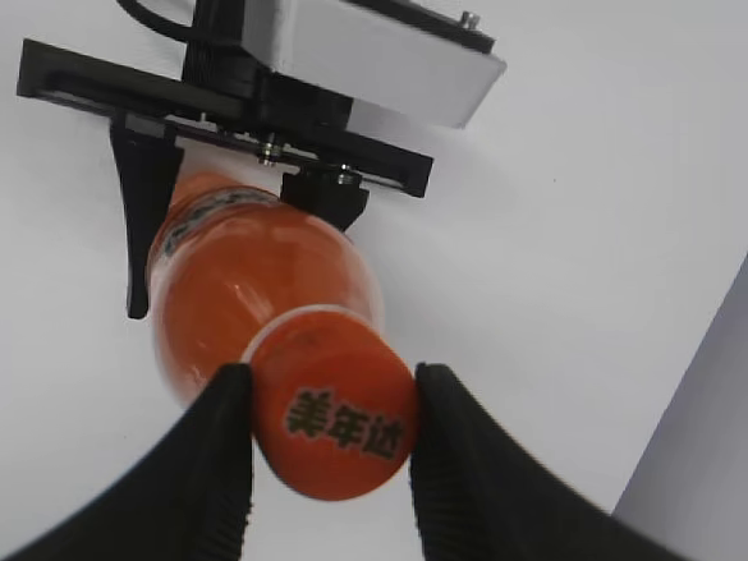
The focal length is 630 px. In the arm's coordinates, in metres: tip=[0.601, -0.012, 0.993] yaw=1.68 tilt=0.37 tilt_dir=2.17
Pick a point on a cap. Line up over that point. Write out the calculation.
Cap: at (333, 428)
Spot straight below the gripper: (335, 414)
Offset right in the picture ≈ -0.005 m
Offset up in the picture ≈ 0.006 m, after correcting for the viewing angle (in raw pixels, the point is below the landing spot)
Picture right, in the arm's axes = (cos(yaw), sin(yaw)) = (cos(1.68), sin(1.68)) = (-0.109, 0.994)
Picture up, in the arm's axes = (-sin(yaw), cos(yaw)) = (-0.994, -0.109)
Move = offset right × picture right + offset up × picture up = -0.005 × (-0.109, 0.994) + 0.006 × (-0.994, -0.109) = (-0.005, -0.006) m
New position = tip + move = (0.601, -0.012) + (-0.005, -0.006) = (0.596, -0.018) m
Distance to move = √((-0.005)² + (-0.006)²) = 0.008 m
Already lined up (within 0.02 m)? 0.008 < 0.02, so yes
